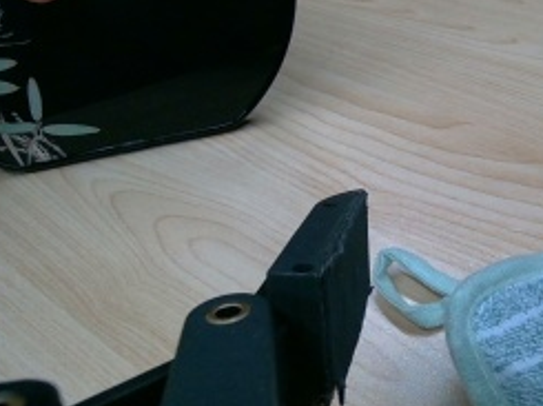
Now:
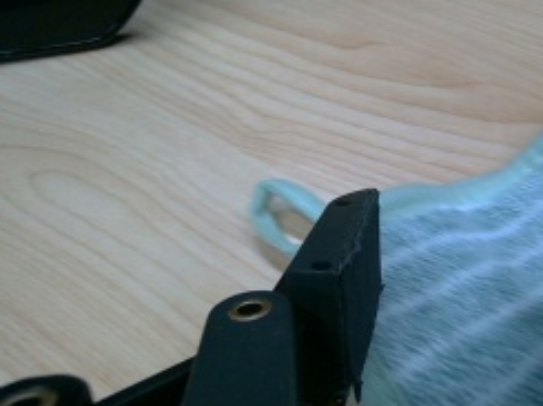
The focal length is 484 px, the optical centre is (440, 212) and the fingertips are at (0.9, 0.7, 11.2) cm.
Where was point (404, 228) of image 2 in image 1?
[517, 295]
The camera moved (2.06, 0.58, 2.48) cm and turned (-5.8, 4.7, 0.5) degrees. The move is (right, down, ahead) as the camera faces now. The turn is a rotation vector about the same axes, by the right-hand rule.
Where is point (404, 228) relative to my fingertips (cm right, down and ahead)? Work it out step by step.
In image 1: (517, 295)
Lens distortion: small
Corrected for the turn = (517, 295) rotated by (5.8, -4.7, -0.5) degrees = (477, 244)
Shift in x = 477 − 404 = 73 px
Pixels from centre = 477 − 440 = 37 px
Depth = (focal length × move right − pixels from centre × move ahead) ÷ shift = (484 × 2.06 − 37 × 2.48) ÷ 73 = (997.04 − 91.76) ÷ 73 = 905.28 ÷ 73 = 12.4 cm
Right of the camera = (x − centre x) × depth ÷ focal length = (404 − 440) × 12.4 ÷ 484 = -0.9 cm
Down from the camera = (y − centre y) × depth ÷ focal length = (228 − 212) × 12.4 ÷ 484 = 0.4 cm
Offset = (right, down, depth) − fingertips = (-0.9, 0.4, 12.4) − (0.9, 0.7, 11.2) = (-1.8, -0.3, 1.2) cm
Between the fingers? maybe
